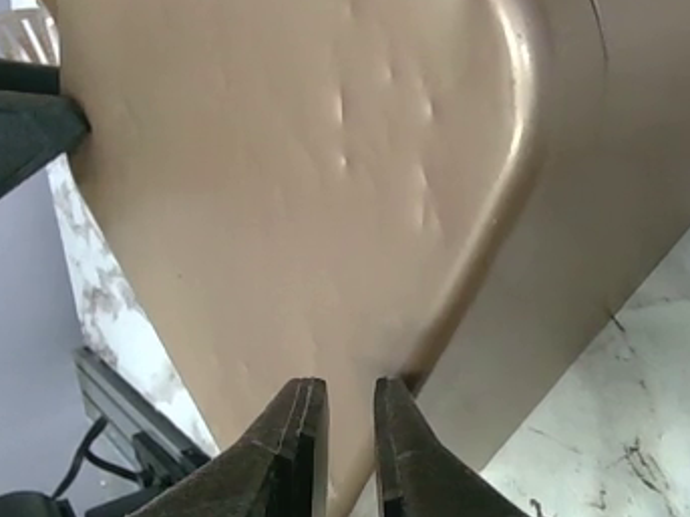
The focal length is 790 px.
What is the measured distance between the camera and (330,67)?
0.465 ft

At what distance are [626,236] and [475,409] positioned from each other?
0.187 ft

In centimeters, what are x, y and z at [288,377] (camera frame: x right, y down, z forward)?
(-1.3, 2.9, 19.0)

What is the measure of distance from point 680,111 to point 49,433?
0.774 metres

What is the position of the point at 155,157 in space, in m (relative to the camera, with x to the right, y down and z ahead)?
(-0.053, -0.028, 0.227)

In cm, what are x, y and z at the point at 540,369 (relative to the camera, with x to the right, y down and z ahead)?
(4.6, 2.6, 18.4)

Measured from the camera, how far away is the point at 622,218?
0.138m

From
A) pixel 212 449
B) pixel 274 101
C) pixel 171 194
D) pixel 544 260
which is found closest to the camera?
pixel 544 260

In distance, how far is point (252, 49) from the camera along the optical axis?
0.164 m

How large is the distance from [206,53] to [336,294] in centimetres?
6.6

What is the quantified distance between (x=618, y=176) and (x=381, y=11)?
0.150 ft

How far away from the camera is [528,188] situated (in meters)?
0.113

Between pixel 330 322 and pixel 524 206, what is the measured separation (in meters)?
0.062

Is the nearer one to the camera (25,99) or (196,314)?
(196,314)

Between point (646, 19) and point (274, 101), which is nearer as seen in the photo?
point (646, 19)

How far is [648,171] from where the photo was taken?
0.425 feet

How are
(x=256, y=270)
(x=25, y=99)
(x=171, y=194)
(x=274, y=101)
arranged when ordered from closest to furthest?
(x=274, y=101), (x=256, y=270), (x=171, y=194), (x=25, y=99)

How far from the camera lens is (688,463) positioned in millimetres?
172

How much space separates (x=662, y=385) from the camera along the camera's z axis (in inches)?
6.86

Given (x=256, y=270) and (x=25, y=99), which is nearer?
(x=256, y=270)

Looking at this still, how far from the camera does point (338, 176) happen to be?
14.8cm

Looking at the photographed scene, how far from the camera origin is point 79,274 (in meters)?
0.687

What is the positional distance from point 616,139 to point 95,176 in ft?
0.680
